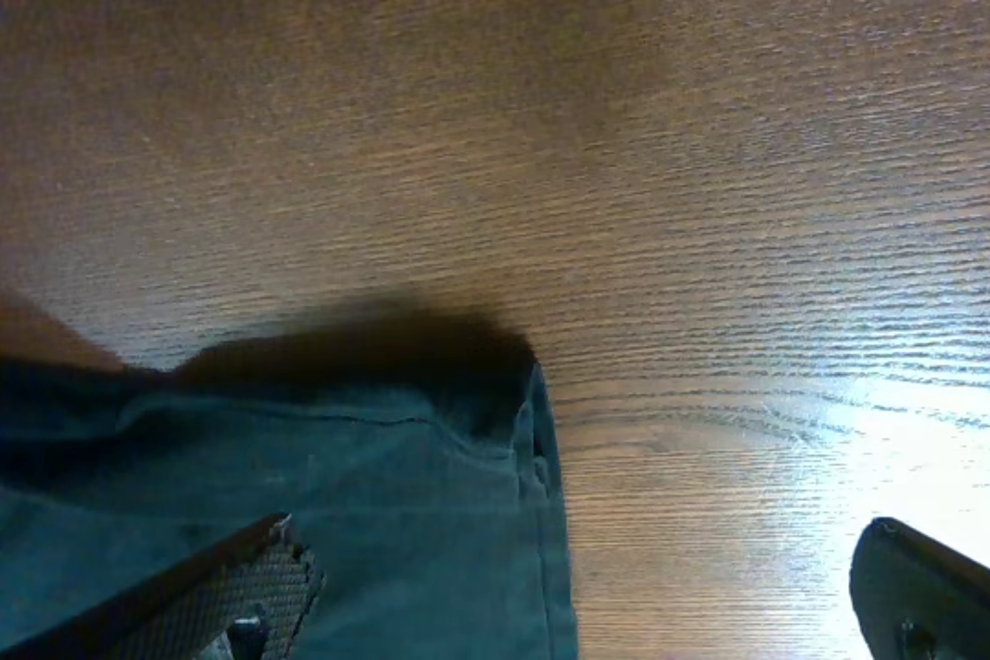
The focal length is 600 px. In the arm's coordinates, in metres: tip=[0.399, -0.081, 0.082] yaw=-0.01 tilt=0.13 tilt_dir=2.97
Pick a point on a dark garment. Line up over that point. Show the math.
Dark garment: pixel (407, 470)
Going straight down, the gripper lands at: (619, 325)
Gap right in the image ≈ -0.071 m
Gap up in the image ≈ -0.059 m
Image right, in the arm's axes = (cos(yaw), sin(yaw)) = (cos(-0.01), sin(-0.01)) = (1.000, -0.010)
Image up, in the arm's axes = (-sin(yaw), cos(yaw)) = (0.010, 1.000)
Move = gap right · image right + gap up · image up = -0.071 · (1.000, -0.010) + (-0.059) · (0.010, 1.000) = (-0.072, -0.058) m
Goal = tip + move = (0.399, -0.081) + (-0.072, -0.058) = (0.327, -0.139) m
Length of the move = √((-0.072)² + (-0.058)²) = 0.092 m
Lined up before the move (within 0.02 m)? 0.092 ≥ 0.02, so no
